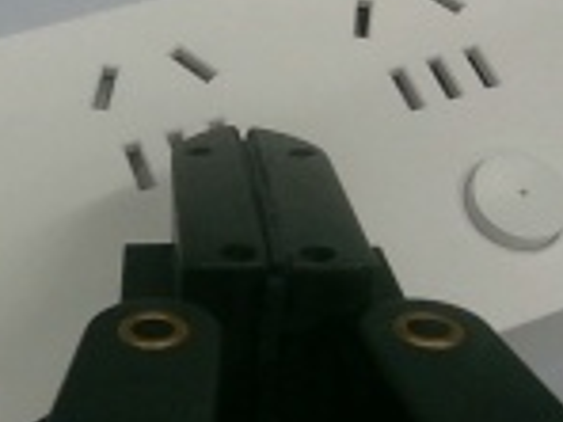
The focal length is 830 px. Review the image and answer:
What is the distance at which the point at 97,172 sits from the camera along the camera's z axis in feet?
0.38

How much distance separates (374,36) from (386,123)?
0.02m

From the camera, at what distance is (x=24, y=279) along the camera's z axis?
0.11 metres

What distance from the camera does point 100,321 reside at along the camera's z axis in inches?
2.97

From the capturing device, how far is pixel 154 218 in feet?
0.37

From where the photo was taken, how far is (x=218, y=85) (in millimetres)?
125

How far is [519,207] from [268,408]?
0.05 meters

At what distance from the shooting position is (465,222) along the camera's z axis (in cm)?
11.9

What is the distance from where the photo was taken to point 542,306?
114 millimetres

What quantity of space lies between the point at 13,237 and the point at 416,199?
0.06 metres

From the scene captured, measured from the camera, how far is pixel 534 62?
134 mm

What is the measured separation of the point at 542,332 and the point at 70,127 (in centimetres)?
7.5

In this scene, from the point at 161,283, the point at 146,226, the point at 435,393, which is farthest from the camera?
the point at 146,226

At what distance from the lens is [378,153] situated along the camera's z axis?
122 mm

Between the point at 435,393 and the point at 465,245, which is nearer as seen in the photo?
the point at 435,393

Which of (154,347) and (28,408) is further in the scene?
(28,408)

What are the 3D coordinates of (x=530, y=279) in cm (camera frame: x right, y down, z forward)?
(3.3, 0.9, 11.6)

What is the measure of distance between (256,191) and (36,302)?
0.112 ft

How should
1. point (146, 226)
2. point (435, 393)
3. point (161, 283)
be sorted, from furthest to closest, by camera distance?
point (146, 226) → point (161, 283) → point (435, 393)

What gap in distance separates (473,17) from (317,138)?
3.5cm

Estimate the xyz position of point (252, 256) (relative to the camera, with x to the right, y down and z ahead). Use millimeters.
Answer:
(-3, 5, 83)

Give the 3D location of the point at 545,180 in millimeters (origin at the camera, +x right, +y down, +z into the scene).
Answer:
(37, -4, 122)
